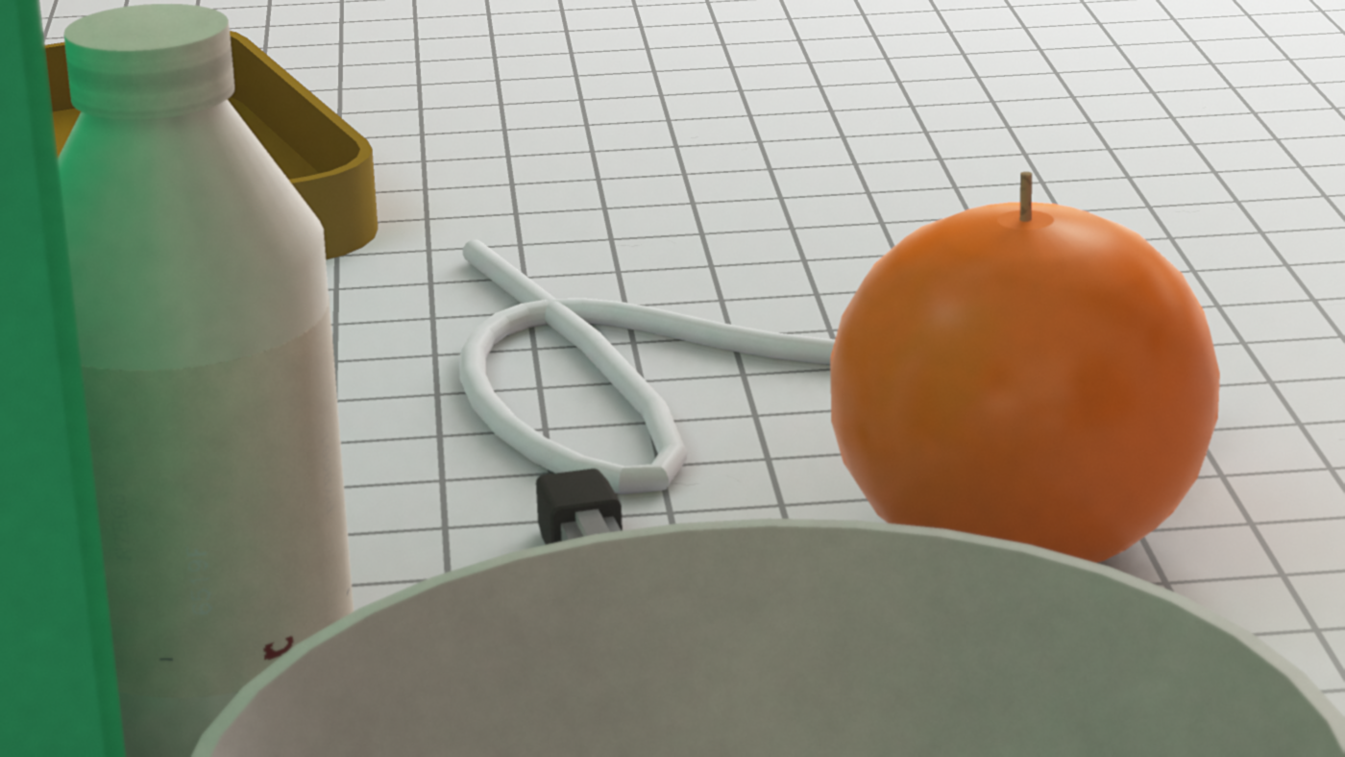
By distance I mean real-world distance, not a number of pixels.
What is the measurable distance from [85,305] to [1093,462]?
0.665 ft

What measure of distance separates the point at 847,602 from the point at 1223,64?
0.49 meters

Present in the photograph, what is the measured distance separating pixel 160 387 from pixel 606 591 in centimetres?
9.4

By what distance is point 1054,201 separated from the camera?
87.2cm

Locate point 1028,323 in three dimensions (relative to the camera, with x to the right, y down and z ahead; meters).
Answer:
(0.071, -0.011, 0.618)

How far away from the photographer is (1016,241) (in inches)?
24.91

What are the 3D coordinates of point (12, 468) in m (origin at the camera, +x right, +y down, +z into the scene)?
(-0.084, 0.011, 0.393)

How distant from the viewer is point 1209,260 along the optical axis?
0.83 meters

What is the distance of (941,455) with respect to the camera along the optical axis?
62.4 centimetres

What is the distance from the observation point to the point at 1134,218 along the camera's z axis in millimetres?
858

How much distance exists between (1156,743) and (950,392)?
129mm

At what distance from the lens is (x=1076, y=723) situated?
51.9cm

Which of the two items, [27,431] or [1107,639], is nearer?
[27,431]

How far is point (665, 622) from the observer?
1.760 ft

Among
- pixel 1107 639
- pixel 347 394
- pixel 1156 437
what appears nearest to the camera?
pixel 1107 639

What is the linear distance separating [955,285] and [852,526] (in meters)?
0.11

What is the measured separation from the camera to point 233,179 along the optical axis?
567 millimetres

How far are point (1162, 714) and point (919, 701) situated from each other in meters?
0.05

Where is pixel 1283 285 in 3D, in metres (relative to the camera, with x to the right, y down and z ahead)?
(0.160, -0.024, 0.808)

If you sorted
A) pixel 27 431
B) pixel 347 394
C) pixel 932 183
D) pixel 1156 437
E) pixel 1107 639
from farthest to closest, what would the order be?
pixel 932 183 > pixel 347 394 > pixel 1156 437 > pixel 1107 639 > pixel 27 431

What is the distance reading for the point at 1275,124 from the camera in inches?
36.55

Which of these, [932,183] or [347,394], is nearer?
[347,394]

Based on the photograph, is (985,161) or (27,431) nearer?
(27,431)
